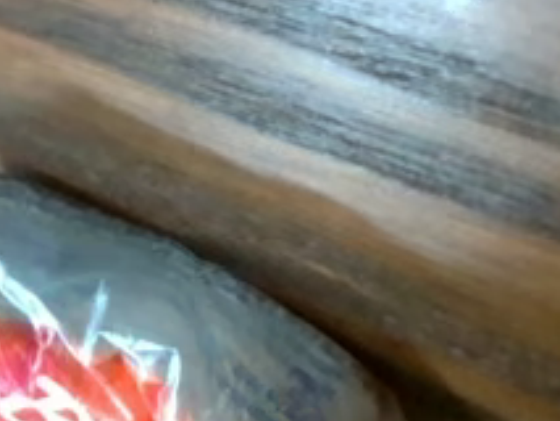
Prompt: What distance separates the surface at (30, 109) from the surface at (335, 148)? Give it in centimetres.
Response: about 4.5 centimetres

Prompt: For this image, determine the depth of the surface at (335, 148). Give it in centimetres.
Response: about 7.4 centimetres

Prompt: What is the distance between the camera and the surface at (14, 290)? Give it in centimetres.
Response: about 9.4 centimetres

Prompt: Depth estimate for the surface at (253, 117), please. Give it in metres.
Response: about 0.078 metres

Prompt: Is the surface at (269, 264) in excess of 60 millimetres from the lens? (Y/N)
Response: Y

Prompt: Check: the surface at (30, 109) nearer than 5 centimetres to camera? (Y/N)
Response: N

